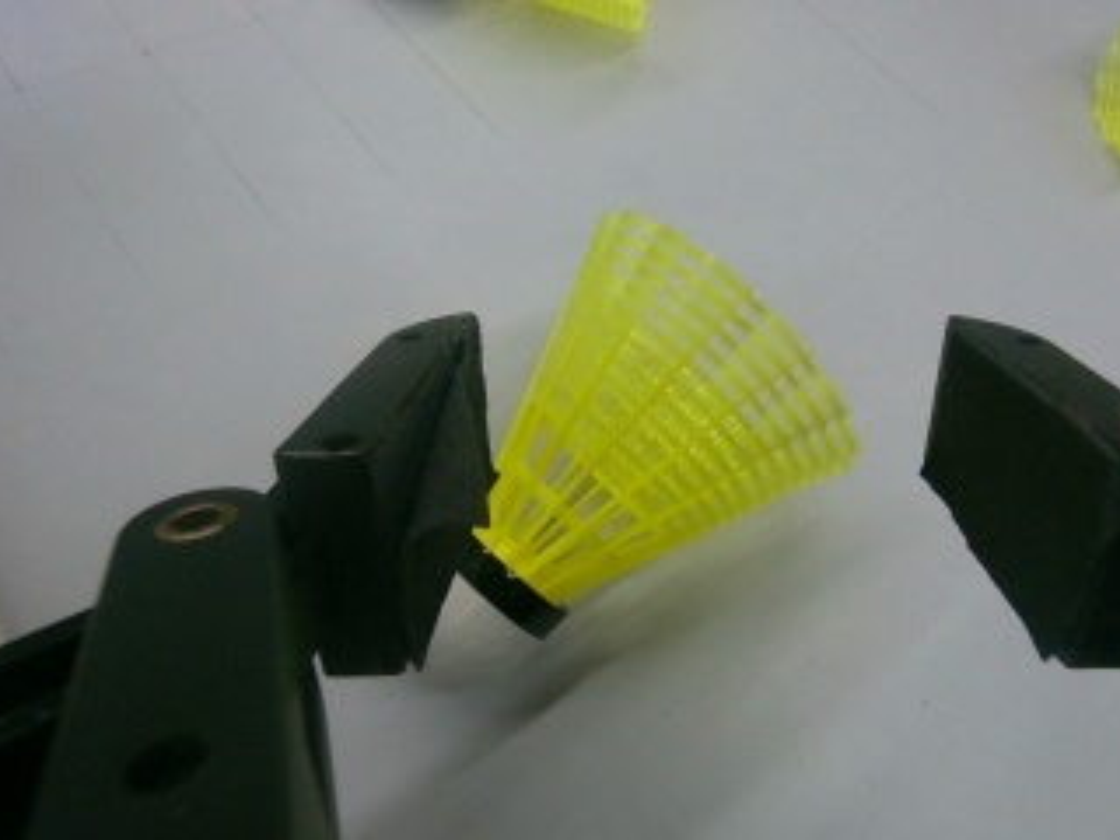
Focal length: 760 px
the yellow plastic-skirted shuttlecock at column 680, row 425_width (inches): 1.8
the yellow plastic-skirted shuttlecock at column 680, row 425 observed depth (inches): 4.6
